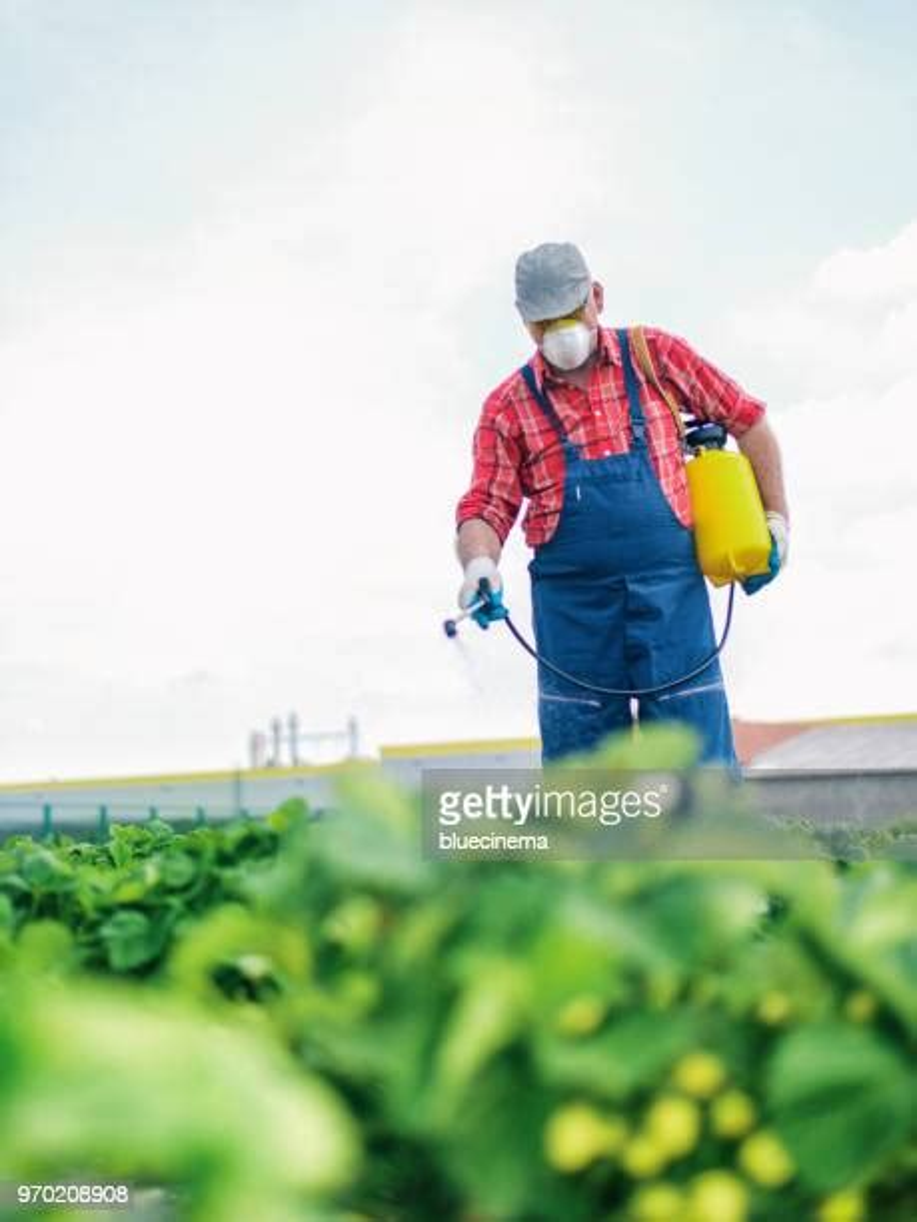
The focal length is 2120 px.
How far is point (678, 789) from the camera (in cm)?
231.1
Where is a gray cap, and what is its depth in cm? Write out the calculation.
Location: (550, 280)
Edge pixels: (522, 316), (578, 248)
Apparent size = √((578 - 522)² + (316 - 248)²) = 88 px
Actual size ≈ 17.7 cm
Distance = focal length · actual size / apparent size = 2120 · 17.7 / 88 = 426.4 cm
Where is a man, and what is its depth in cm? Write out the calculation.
Location: (606, 512)
Edge pixels: (570, 244), (630, 723)
Apparent size = √((630 - 570)² + (723 - 244)²) = 483 px
Actual size ≈ 96.9 cm
Distance = focal length · actual size / apparent size = 2120 · 96.9 / 483 = 425.3 cm
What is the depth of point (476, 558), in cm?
428.6
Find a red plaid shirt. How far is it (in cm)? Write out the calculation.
Location: (592, 428)
Edge pixels: (460, 500), (732, 380)
Apparent size = √((732 - 460)² + (500 - 380)²) = 297 px
Actual size ≈ 60.9 cm
Distance = focal length · actual size / apparent size = 2120 · 60.9 / 297 = 434.7 cm
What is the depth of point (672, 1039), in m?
2.087
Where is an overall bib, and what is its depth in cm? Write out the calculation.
Location: (622, 602)
Edge pixels: (618, 334), (646, 721)
Apparent size = √((646 - 618)² + (721 - 334)²) = 388 px
Actual size ≈ 77.0 cm
Distance = focal length · actual size / apparent size = 2120 · 77.0 / 388 = 420.7 cm
